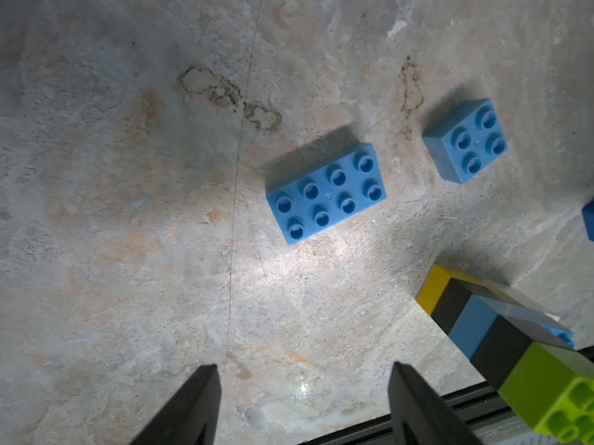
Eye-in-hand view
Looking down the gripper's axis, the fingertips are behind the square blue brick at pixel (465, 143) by 8.5 centimeters.
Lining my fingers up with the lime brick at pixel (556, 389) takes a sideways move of 11.4 centimeters to the right.
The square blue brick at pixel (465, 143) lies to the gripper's right.
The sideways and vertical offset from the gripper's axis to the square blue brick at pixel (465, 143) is 9.0 centimeters to the right and 6.5 centimeters up.
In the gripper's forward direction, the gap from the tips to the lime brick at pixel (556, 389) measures 1.0 centimeters.
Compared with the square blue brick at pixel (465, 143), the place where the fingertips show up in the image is lower.
